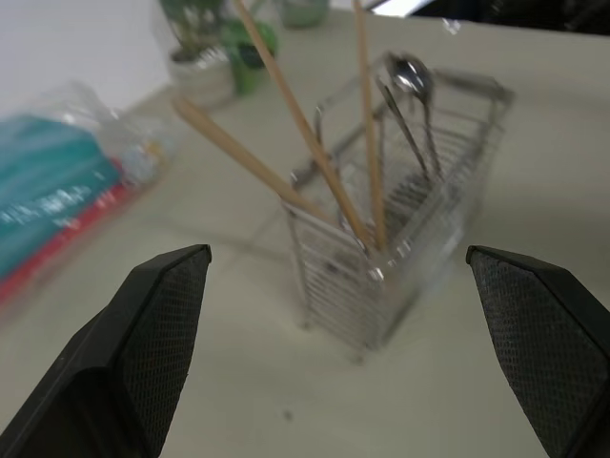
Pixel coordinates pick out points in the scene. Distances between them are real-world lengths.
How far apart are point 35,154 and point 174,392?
461mm

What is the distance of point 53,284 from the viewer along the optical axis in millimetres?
398

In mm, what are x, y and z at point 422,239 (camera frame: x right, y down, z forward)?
(80, 6, 258)

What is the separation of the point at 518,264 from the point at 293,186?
0.170 meters

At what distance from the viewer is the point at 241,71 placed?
1.942ft

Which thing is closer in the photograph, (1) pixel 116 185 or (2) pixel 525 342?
(2) pixel 525 342

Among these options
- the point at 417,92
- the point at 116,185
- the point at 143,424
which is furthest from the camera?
the point at 116,185

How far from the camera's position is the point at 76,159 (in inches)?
17.14

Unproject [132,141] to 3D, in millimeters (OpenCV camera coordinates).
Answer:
(-220, -112, 478)

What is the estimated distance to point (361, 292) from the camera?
0.791ft

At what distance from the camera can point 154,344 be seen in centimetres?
6.8

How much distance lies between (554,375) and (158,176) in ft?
1.636

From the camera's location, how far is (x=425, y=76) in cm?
29.8

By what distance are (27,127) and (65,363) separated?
20.80 inches

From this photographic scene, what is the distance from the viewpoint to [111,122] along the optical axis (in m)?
0.512

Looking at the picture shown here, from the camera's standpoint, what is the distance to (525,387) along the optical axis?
0.077 m

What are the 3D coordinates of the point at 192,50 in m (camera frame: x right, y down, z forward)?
(-0.169, -0.270, 0.564)

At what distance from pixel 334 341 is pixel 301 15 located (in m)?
0.711

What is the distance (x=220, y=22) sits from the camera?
57.1cm

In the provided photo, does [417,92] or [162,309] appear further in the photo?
[417,92]

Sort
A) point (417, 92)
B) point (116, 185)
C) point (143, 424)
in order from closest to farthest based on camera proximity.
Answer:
point (143, 424), point (417, 92), point (116, 185)

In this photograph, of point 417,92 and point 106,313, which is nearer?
point 106,313
